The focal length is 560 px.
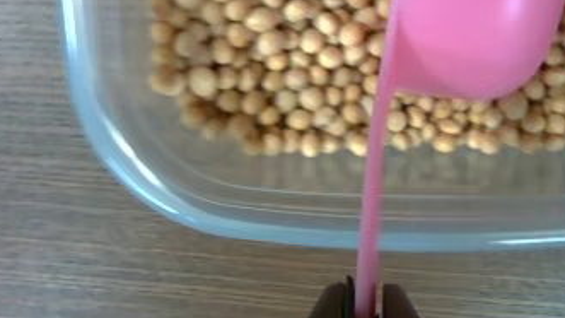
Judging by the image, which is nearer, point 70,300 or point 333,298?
point 333,298

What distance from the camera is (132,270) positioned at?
0.722ft

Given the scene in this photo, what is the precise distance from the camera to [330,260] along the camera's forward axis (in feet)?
0.691

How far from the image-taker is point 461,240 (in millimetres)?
131

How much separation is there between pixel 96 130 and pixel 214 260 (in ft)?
0.329

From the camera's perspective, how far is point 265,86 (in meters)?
0.157

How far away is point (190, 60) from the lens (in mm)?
151

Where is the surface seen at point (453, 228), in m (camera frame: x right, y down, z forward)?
(0.042, 0.017, 0.132)

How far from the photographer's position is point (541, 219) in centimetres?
12.9

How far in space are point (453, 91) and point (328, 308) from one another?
5.5 cm

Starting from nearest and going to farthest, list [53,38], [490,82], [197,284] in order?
[490,82]
[53,38]
[197,284]

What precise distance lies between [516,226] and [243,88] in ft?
0.265

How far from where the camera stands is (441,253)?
205 mm

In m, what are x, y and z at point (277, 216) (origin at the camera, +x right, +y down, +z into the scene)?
(-0.001, 0.013, 0.132)

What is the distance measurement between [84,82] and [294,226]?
0.055 metres

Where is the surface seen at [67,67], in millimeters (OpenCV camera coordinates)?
(-73, -32, 201)

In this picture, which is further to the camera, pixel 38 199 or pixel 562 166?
pixel 38 199

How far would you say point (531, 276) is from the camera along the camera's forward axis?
0.668 feet

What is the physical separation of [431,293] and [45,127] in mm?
152

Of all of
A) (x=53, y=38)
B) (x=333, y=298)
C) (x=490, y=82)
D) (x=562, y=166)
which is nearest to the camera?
(x=333, y=298)

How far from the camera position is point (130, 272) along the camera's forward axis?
22.0 centimetres

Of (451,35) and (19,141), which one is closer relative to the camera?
(451,35)

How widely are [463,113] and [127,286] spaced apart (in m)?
0.141
